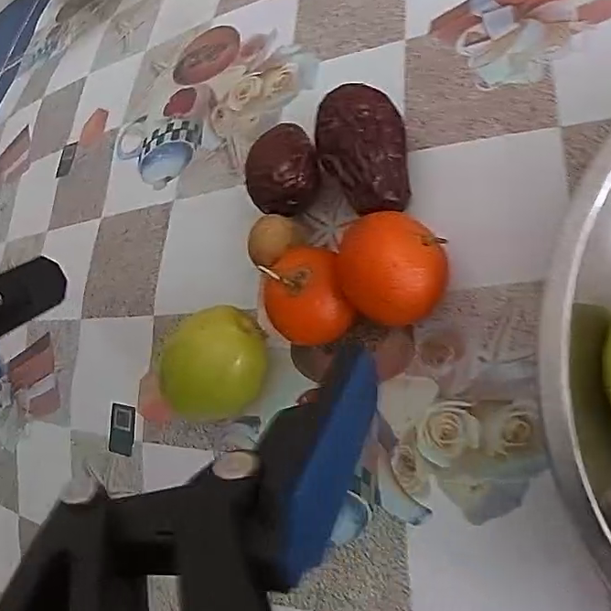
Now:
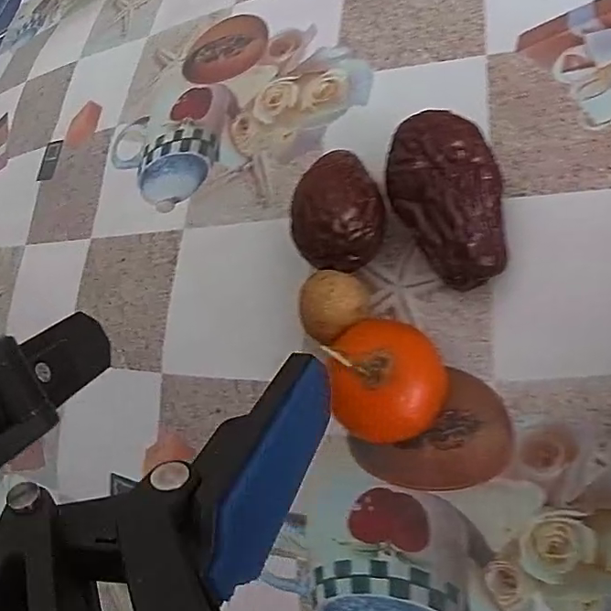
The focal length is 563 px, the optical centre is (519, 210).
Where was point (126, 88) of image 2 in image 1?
[128, 94]
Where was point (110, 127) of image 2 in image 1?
[115, 127]
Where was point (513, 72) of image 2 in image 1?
[425, 51]
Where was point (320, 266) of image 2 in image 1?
[267, 211]
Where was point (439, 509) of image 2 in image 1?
hidden
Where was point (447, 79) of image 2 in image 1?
[374, 61]
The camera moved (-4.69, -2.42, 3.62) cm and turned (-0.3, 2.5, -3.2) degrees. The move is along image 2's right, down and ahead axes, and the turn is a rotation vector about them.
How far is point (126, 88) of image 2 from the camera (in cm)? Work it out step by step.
In image 1: (128, 94)
Lens distortion: too large to triangulate
Depth by eye ≈ 24.4 cm
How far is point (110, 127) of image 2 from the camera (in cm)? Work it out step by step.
In image 1: (115, 127)
Lens distortion: too large to triangulate
Depth by eye ≈ 23.5 cm
